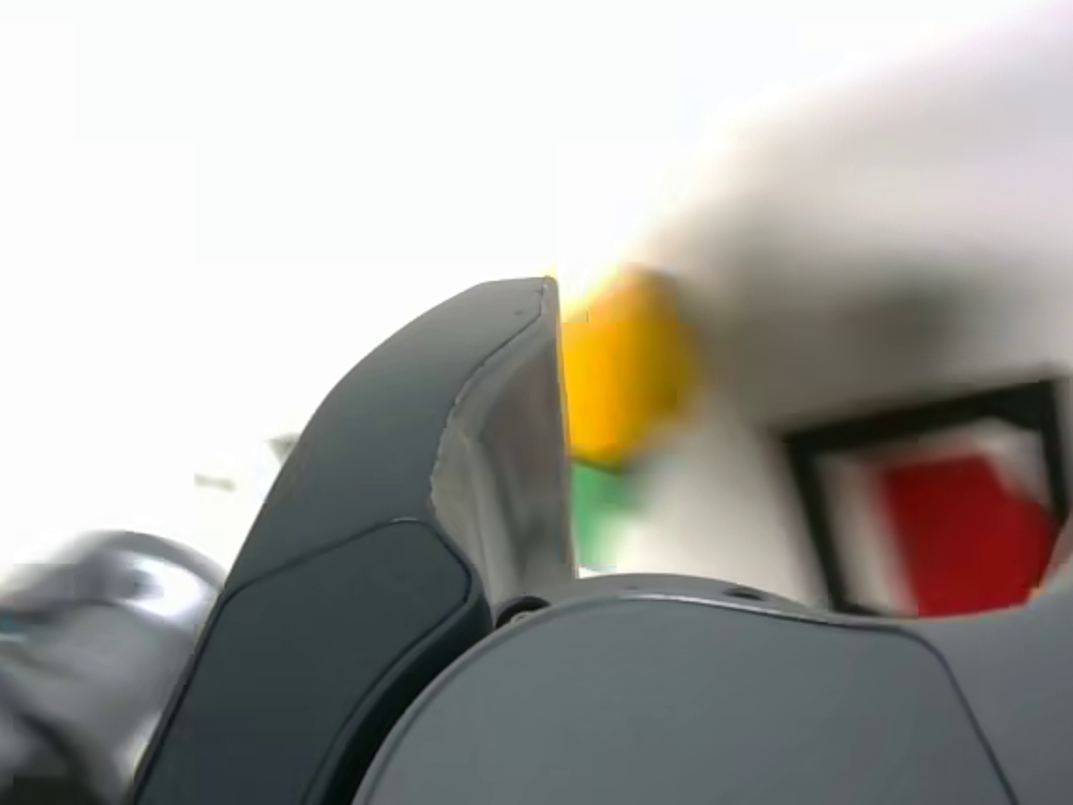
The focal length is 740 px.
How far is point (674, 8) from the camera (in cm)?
21.1
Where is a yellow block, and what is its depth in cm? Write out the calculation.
Pixel: (625, 344)
Edges: (619, 276), (636, 449)
Apparent size = sqrt((636 - 619)^2 + (449 - 276)^2) = 174 px
Real size ≈ 6.4 cm
Distance = focal length * real size / apparent size = 740 * 6.4 / 174 = 27.2 cm
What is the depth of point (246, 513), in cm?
32.7
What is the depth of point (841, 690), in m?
0.053
